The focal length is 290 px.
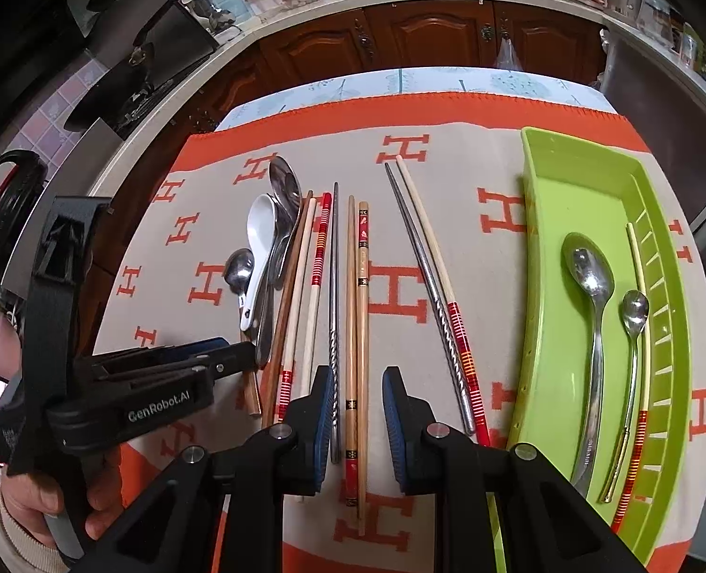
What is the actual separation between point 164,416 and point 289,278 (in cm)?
14.4

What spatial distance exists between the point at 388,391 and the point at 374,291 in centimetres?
9.8

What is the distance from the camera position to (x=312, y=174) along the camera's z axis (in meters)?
0.273

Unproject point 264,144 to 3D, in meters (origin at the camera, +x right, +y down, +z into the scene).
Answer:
(-0.115, -0.187, 0.333)

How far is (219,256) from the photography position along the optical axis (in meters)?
0.261

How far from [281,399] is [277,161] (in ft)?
0.670

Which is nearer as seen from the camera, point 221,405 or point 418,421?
point 418,421

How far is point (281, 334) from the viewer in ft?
0.662

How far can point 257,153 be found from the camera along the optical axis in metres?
0.327

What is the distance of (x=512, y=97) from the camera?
258 mm

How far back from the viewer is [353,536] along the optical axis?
0.417 ft

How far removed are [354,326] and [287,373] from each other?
56 mm

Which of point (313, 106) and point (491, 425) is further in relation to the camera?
point (313, 106)

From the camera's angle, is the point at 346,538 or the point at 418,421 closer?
the point at 418,421

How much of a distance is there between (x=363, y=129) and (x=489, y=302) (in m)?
0.229

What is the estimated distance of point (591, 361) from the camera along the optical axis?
5.02 inches

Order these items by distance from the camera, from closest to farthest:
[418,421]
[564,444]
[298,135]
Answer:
[418,421]
[564,444]
[298,135]

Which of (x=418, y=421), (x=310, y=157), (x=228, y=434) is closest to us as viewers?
(x=418, y=421)

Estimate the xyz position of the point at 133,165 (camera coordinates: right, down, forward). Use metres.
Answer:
(-0.396, -0.228, 0.378)

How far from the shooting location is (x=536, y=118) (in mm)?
234

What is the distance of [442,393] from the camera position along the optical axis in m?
0.156

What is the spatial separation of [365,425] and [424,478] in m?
0.099

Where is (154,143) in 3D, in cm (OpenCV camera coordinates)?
(-39.1, -29.2, 42.3)
